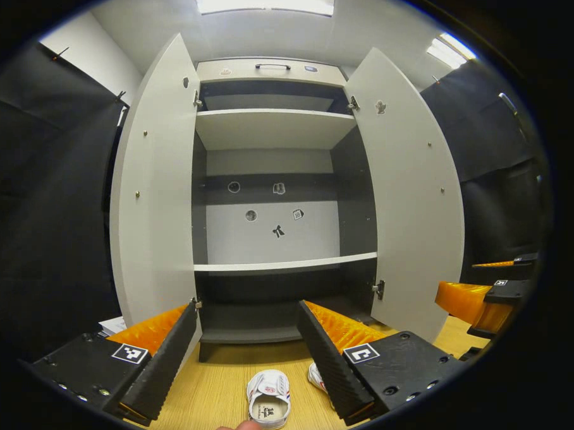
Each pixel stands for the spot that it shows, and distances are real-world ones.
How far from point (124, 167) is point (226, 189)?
50.7 cm

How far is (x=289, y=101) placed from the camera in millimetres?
599

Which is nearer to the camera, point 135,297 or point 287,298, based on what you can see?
point 135,297

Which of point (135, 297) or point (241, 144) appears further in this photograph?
point (241, 144)

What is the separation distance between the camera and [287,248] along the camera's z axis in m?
0.685

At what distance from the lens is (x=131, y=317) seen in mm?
141

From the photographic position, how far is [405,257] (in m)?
0.353

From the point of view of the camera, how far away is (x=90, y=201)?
51.2cm

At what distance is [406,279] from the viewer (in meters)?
0.342

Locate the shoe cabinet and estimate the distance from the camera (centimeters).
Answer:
(286, 264), 40.4 centimeters

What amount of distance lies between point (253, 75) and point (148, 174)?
49.4cm

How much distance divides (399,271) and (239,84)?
2.289ft

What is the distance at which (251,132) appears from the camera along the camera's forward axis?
0.560 meters

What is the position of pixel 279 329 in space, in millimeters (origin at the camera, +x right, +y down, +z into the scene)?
(-5, 312, 416)

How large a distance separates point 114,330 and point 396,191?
0.756 meters

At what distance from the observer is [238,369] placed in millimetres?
353

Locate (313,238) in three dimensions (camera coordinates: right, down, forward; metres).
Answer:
(0.094, 0.093, 0.704)

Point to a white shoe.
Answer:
(268, 398)

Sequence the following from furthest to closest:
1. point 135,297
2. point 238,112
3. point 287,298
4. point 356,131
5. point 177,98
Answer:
point 287,298 → point 356,131 → point 238,112 → point 177,98 → point 135,297
